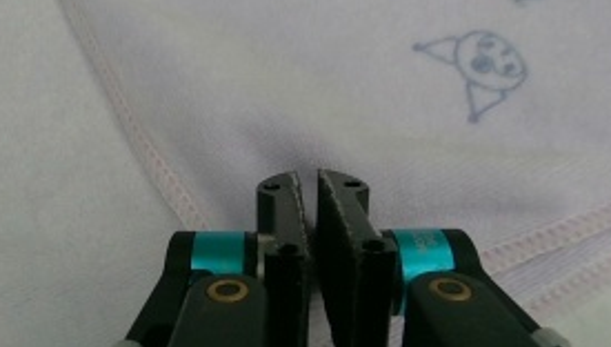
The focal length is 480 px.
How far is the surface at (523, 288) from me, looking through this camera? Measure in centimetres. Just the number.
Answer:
11.6
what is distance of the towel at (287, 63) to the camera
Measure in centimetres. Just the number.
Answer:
14.1
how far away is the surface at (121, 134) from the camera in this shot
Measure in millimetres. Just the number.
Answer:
129
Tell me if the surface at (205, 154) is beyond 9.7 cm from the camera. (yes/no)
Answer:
yes
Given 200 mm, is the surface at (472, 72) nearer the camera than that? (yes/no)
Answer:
yes
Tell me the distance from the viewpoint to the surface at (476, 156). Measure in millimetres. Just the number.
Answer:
129
